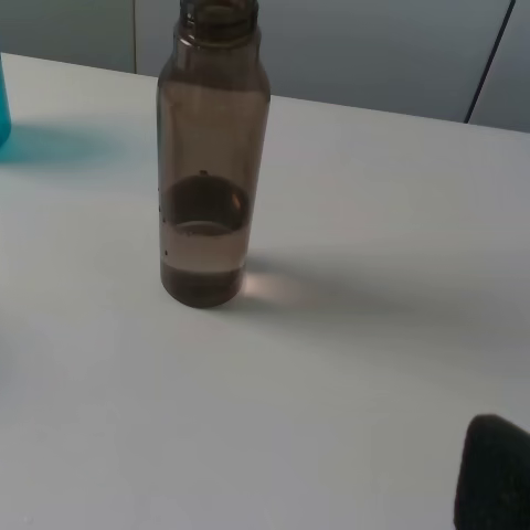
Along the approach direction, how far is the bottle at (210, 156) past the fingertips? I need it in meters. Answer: Approximately 0.267 m.
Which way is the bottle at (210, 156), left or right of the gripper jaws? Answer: Hmm, right.
